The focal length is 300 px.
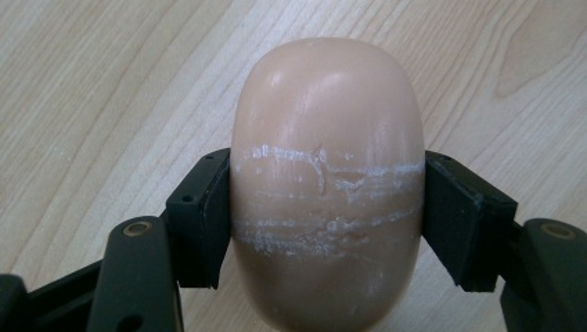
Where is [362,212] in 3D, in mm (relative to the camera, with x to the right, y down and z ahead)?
(16, 11, 69)

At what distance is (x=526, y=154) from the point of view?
0.120 m

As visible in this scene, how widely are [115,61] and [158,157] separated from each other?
0.139ft

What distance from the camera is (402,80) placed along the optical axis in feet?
0.264

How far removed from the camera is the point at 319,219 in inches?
2.73

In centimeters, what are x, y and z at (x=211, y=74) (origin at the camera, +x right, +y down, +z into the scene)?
(-3.3, -3.7, 12.1)

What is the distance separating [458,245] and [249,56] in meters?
0.098

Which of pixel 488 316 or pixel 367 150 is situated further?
pixel 488 316

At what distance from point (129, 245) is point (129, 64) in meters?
0.088

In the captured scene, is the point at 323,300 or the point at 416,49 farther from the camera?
the point at 416,49

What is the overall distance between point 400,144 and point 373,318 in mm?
46

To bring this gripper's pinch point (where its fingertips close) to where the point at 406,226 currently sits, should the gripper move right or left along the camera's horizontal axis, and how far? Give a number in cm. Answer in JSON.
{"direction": "right", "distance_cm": 1.9}

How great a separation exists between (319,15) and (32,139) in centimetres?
12.7

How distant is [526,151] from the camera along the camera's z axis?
0.120 metres

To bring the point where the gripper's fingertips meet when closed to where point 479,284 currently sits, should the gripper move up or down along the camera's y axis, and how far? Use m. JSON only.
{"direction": "down", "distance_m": 0.021}

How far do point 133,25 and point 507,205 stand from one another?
14.0cm

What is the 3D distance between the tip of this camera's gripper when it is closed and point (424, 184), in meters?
0.041

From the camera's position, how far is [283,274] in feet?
0.240

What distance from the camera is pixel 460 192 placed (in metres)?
0.071

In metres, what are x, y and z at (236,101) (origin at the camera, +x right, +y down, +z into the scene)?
(-0.023, -0.026, 0.121)

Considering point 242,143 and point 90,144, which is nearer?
point 242,143

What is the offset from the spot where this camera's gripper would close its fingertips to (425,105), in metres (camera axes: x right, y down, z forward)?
(0.043, -0.032, 0.006)

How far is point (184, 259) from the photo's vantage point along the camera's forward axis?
0.069m

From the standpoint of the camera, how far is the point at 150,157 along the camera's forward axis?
0.123 m

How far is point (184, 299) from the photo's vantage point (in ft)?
0.414
